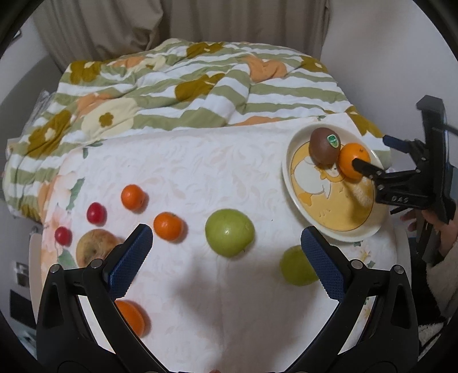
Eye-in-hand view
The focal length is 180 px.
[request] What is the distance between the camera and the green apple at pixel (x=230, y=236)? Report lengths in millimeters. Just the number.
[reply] 168
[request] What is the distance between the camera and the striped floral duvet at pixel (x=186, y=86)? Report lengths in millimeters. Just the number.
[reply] 601
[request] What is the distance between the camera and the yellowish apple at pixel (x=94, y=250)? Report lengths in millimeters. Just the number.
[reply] 142
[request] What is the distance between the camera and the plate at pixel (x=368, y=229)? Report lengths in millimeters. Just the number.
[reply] 179
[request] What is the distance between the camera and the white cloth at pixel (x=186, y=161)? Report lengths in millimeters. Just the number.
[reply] 264
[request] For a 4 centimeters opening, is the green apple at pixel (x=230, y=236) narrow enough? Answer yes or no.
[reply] no
